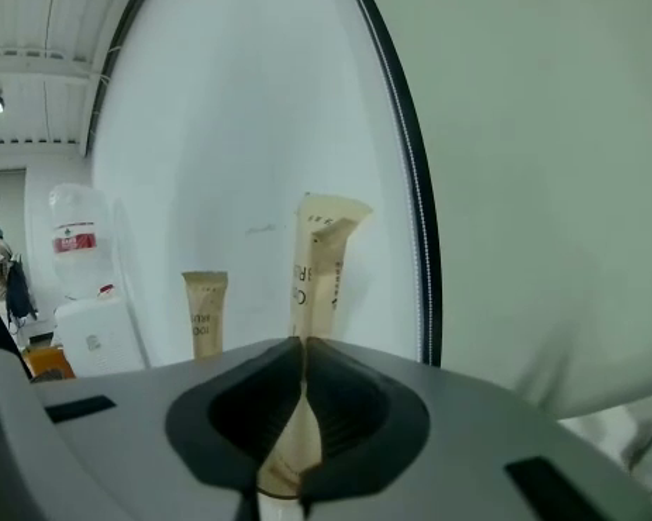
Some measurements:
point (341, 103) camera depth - 0.143 m
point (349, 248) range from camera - 0.166 m
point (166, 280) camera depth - 0.390 m
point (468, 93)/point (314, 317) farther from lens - point (468, 93)
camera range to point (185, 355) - 0.420 m
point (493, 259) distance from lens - 0.241 m
